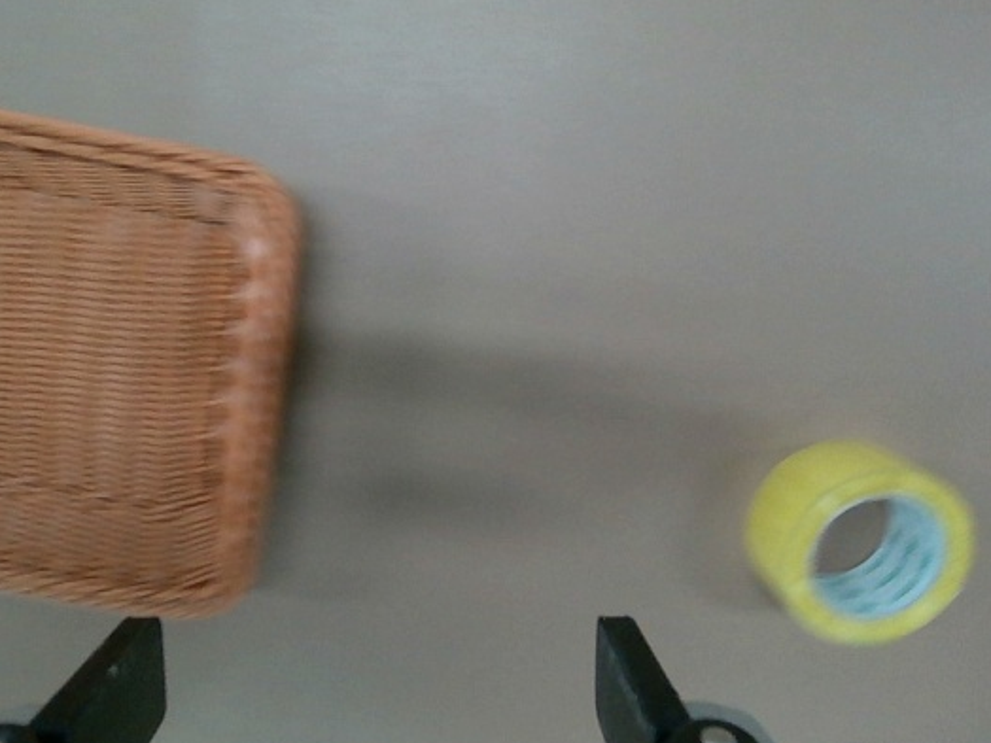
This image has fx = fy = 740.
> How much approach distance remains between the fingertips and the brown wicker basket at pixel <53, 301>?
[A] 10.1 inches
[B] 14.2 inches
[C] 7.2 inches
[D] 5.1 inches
[A] 10.1 inches
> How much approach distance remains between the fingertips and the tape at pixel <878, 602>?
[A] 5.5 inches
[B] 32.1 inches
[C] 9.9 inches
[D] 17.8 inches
[C] 9.9 inches
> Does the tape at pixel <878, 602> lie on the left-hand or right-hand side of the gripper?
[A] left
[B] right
[B] right
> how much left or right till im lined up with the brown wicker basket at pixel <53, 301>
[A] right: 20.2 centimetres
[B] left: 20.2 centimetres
[B] left: 20.2 centimetres
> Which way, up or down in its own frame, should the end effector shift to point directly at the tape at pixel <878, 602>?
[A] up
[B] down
[B] down
